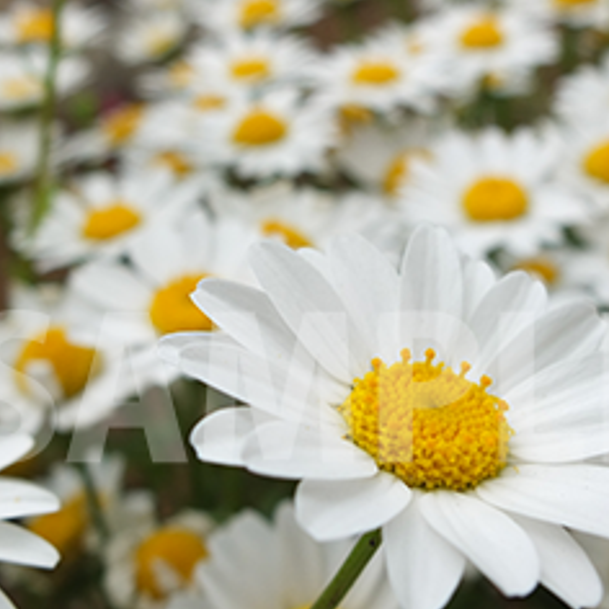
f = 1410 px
A gripper closing on the yellow pollen disc seen at <429, 424> needs an opening of about 0.5 in.
